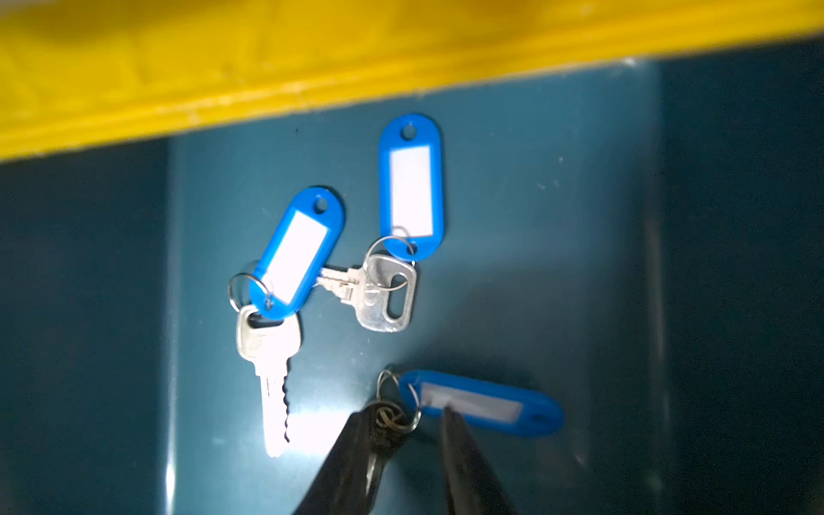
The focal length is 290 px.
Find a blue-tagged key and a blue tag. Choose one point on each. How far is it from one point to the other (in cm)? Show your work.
Blue-tagged key: at (310, 226), depth ~ 11.2 cm
Blue tag: at (410, 138), depth ~ 11.1 cm
Difference in the image plane ~ 5.0 cm
Depth difference = 11.2 - 11.1 = 0.1 cm
Distance = sqrt(difference in the image plane**2 + depth difference**2) = sqrt(5.0**2 + 0.1**2) = 5.0 cm
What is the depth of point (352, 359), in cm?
11.2
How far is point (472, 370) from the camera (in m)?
0.105
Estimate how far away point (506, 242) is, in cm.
10.5
